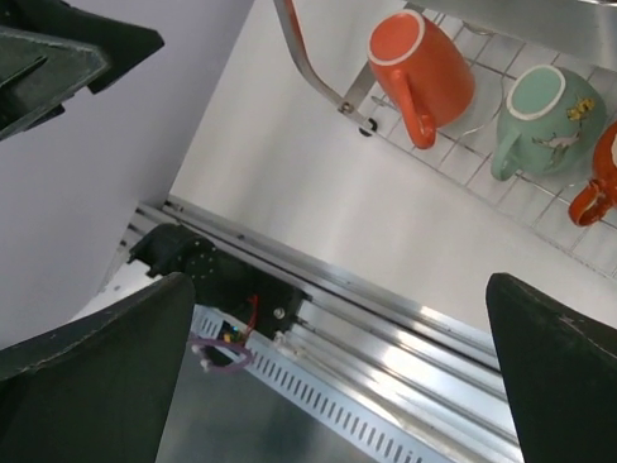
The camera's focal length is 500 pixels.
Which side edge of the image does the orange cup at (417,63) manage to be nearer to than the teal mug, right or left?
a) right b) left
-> b
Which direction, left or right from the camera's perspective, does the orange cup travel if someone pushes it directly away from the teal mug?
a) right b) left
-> b
